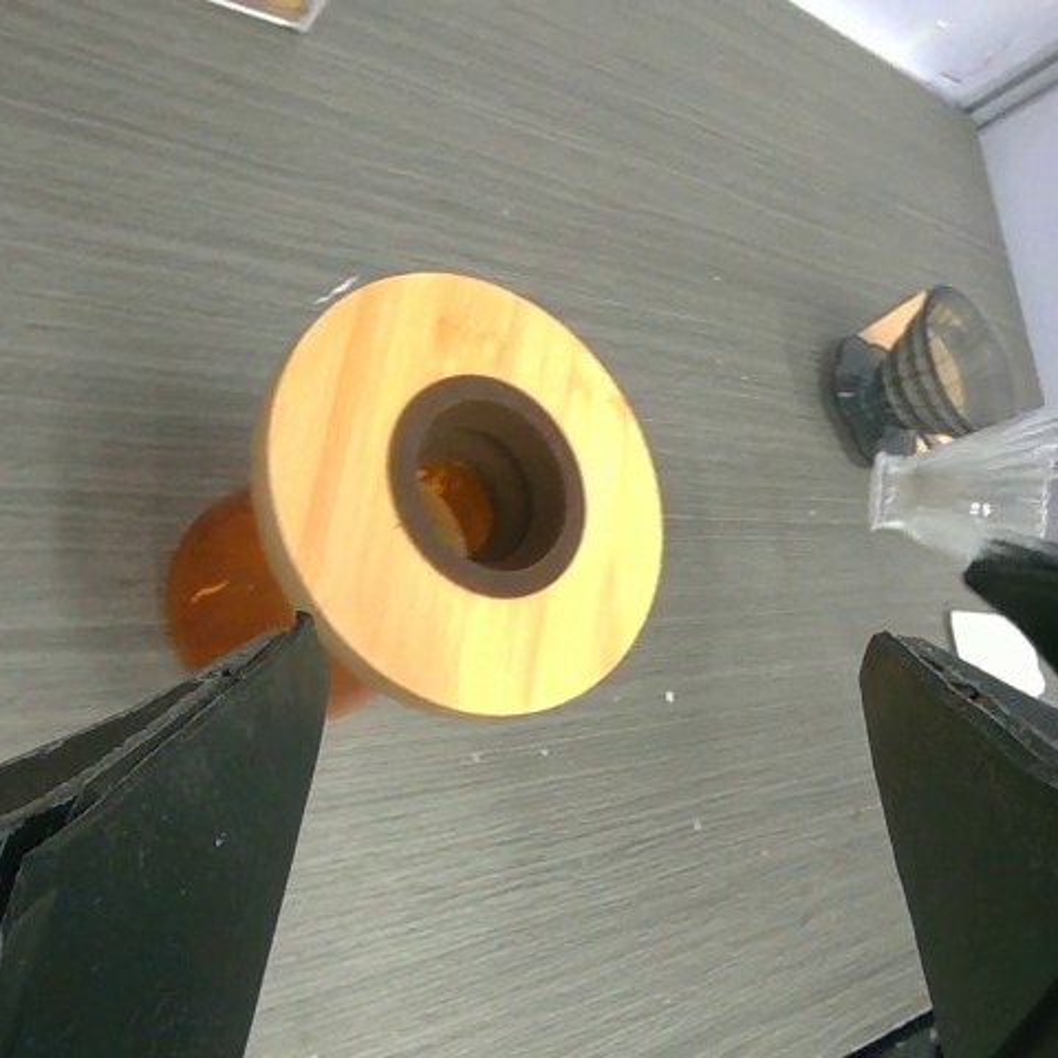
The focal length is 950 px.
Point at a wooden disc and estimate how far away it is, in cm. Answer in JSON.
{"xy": [433, 362], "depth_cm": 24.9}
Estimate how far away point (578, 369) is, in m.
0.282
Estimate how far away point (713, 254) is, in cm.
58.1
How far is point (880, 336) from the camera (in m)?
0.681
